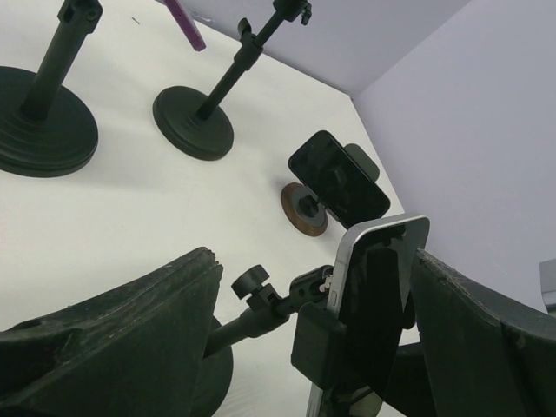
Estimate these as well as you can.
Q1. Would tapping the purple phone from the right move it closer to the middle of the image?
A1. No

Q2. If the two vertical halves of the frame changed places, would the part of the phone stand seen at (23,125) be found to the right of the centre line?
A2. Yes

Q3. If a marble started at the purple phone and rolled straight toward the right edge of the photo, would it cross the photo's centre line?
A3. Yes

